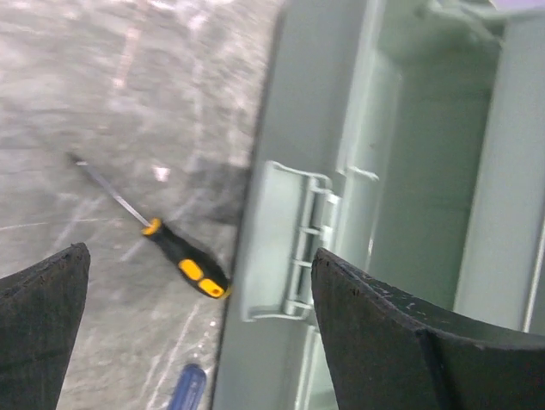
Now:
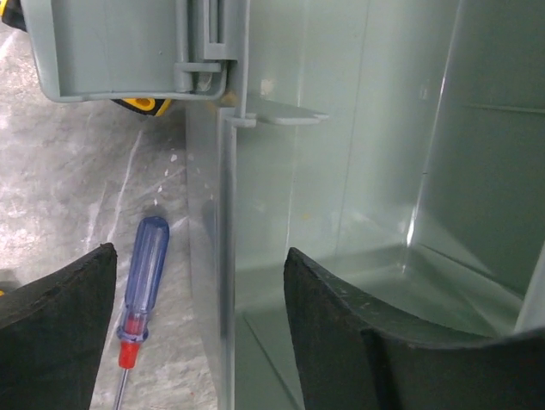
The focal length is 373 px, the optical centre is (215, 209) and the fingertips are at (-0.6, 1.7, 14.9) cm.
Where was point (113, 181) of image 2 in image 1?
[173, 339]
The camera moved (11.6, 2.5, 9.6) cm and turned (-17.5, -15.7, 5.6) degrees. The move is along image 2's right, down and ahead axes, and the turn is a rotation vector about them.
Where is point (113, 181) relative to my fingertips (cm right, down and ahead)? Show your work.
In image 1: (173, 339)
Lens distortion: small
Without the rotation = (173, 339) rotated by (17.5, 15.7, -5.6) degrees = (283, 219)
Shift in x = 283 - 113 = 170 px
Pixels from centre = 283 - 215 = 68 px
Depth = (focal length × move right - pixels from centre × move ahead) / shift = (373 × 11.6 - 68 × 9.6) / 170 = (4326.8 - 652.8) / 170 = 3674 / 170 = 21.6 cm
Right of the camera = (x - centre x) × depth / focal length = (113 - 215) × 21.6 / 373 = -5.9 cm
Down from the camera = (y - centre y) × depth / focal length = (181 - 209) × 21.6 / 373 = -1.6 cm
From the fingertips = (right, down, depth) - fingertips = (-5.9, -1.6, 21.6) - (-0.6, 1.7, 14.9) = (-5.3, -3.3, 6.7) cm
Is that point where the fingertips would close? no
